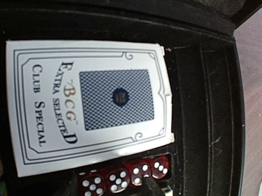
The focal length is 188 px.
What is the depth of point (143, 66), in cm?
10.4
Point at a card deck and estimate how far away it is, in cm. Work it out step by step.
Location: (89, 107)
Opposite edges: (86, 40), (92, 159)
Span in the image = sqrt((92 - 86)^2 + (159 - 40)^2) = 119 px
Real span: about 5.9 cm
Depth = focal length * real span / span in the image = 188 * 5.9 / 119 = 9.3 cm
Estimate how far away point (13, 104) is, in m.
0.08
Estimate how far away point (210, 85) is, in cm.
16.6
